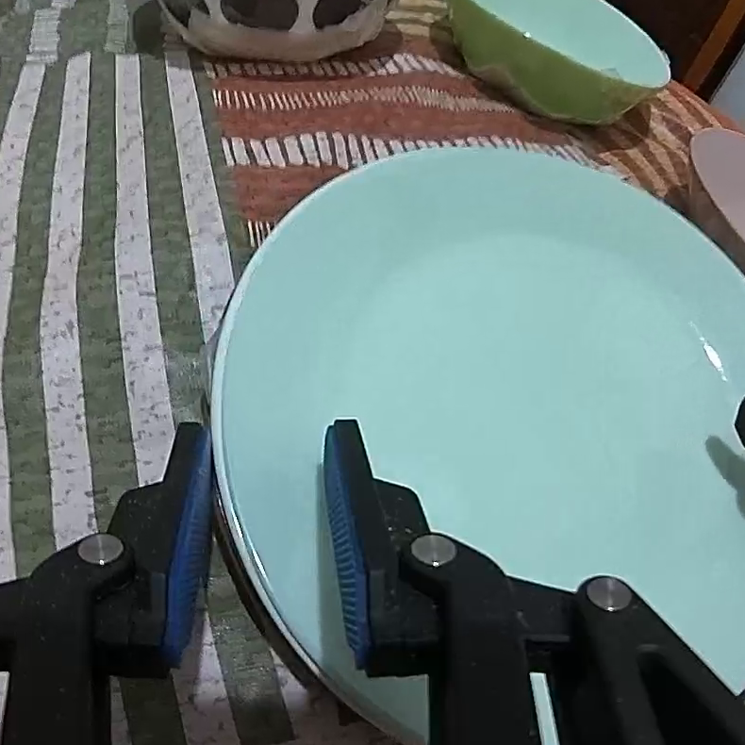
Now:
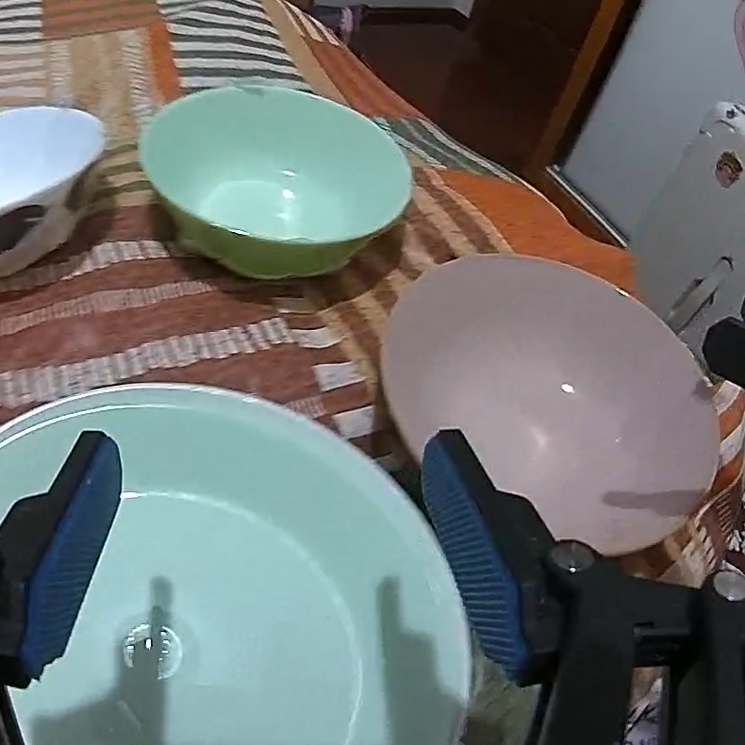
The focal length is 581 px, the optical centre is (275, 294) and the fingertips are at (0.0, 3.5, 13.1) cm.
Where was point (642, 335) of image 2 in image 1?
out of view
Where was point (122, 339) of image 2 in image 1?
[445, 131]
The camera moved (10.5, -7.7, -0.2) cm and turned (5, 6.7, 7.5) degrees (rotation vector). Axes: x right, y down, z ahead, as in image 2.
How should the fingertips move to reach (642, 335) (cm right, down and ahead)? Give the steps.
Match in image 1: out of view, so can't triangulate
Estimated depth: about 24.1 cm
Right of the camera: about 17.8 cm
Down from the camera: about 2.0 cm
From the fingertips = (right, down, depth) - fingertips = (17.8, 2.0, 24.1) - (0.0, 3.5, 13.1) = (17.8, -1.5, 11.0) cm
If I closed now, would that point be between the fingertips? no
